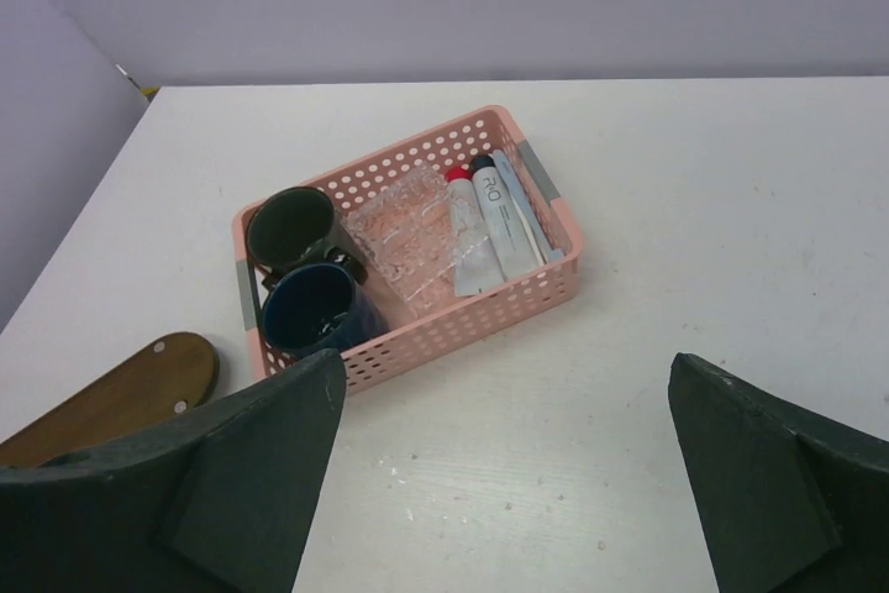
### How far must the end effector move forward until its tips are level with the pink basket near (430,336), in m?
Roughly 0.194 meters.

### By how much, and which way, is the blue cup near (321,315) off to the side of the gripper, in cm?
18.0 centimeters to the left.

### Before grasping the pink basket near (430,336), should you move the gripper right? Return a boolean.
False

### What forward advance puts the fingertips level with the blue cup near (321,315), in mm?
Roughly 230 millimeters.

